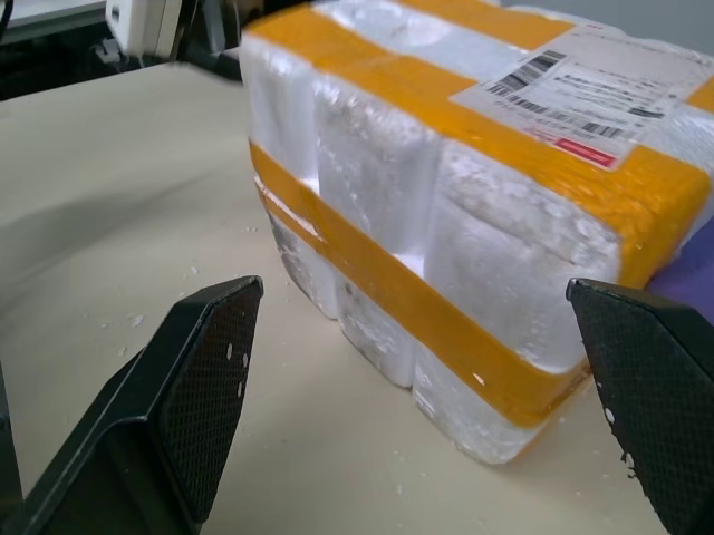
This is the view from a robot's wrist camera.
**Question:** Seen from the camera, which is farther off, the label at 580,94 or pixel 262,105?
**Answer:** pixel 262,105

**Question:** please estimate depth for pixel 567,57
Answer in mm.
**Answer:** 192 mm

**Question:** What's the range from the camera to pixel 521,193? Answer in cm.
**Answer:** 13.8 cm

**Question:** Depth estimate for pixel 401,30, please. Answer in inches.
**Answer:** 8.7 in

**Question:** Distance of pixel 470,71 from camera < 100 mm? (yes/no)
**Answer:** no

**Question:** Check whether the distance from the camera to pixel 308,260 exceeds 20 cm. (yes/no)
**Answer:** yes

